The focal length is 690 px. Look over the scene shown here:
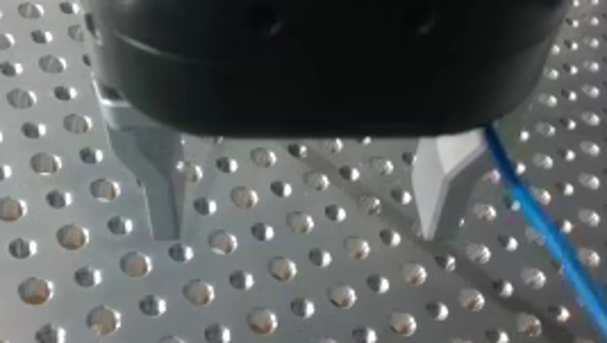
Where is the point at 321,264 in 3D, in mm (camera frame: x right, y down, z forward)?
(6, 30, 222)

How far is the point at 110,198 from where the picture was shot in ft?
0.690

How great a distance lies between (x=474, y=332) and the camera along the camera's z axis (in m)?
0.220

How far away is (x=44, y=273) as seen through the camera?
187mm

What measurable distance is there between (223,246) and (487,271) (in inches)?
3.58

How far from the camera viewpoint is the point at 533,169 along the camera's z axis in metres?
0.279

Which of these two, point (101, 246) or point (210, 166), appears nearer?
point (101, 246)

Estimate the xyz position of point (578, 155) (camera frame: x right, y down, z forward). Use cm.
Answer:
(11.2, -0.6, 29.3)

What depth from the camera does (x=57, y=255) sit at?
192 millimetres

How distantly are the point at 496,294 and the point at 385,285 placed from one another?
0.039 meters

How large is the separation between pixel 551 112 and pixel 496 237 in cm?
8.4

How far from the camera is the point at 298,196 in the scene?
0.767ft

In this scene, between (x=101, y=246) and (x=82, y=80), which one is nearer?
(x=101, y=246)

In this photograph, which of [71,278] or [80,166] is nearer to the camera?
[71,278]

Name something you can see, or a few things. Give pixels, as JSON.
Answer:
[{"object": "cable", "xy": [580, 289]}]

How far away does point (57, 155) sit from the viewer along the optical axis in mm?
214

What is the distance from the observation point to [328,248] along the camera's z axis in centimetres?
22.3

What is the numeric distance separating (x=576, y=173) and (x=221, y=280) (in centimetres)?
15.9
